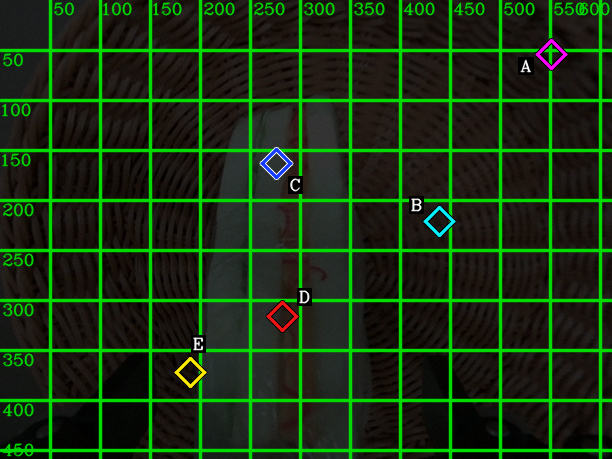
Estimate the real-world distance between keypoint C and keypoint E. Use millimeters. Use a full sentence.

The vector from keypoint C to keypoint E has a length of 143 mm.

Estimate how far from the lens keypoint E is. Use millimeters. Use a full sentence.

The estimated depth of keypoint E from the camera is 257 mm.

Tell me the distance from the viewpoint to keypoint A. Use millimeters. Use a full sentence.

The image puts keypoint A at a depth of 174 mm.

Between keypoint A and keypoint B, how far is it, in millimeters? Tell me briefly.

From keypoint B to keypoint A it is 87 mm.

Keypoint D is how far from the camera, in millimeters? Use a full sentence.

The z-distance from the camera to keypoint D is 145 mm.

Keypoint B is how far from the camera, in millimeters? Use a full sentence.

The z-distance from the camera to keypoint B is 221 mm.

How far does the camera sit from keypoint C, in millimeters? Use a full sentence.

In camera coordinates, keypoint C has a depth of 174 mm.

